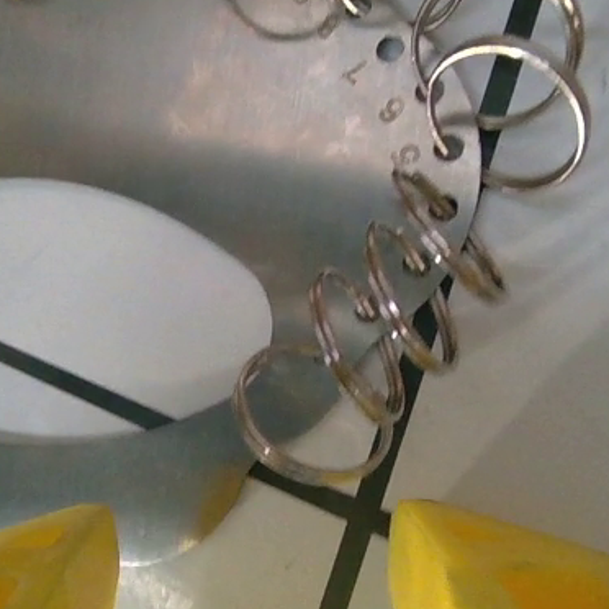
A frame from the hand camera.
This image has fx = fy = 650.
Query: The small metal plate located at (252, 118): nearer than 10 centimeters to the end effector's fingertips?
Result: Yes.
